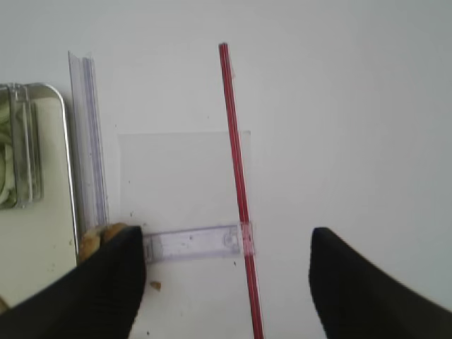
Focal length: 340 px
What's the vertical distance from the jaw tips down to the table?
11.1 in
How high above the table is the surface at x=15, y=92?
2.0 in
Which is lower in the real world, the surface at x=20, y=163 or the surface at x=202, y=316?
The surface at x=202, y=316
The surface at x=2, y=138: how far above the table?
1.2 in
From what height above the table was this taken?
15.8 in
